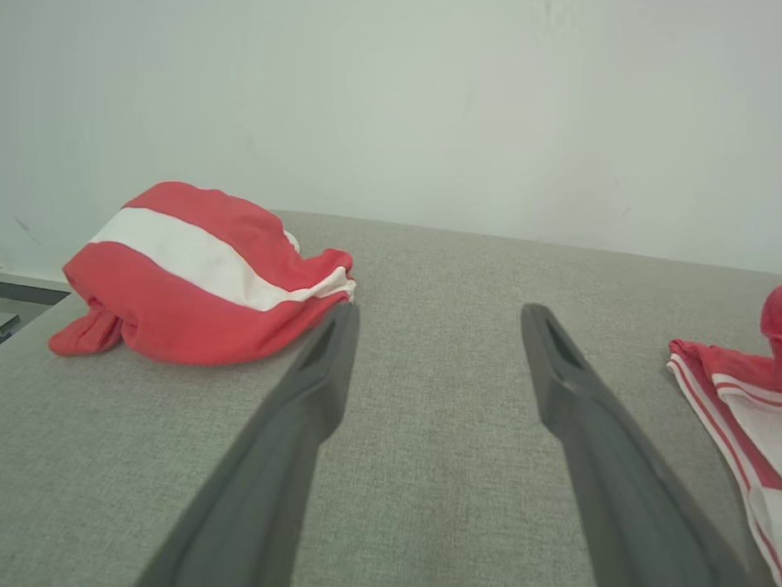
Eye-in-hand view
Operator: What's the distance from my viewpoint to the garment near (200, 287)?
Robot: Approximately 25.3 cm
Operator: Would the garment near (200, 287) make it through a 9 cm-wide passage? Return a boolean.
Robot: False
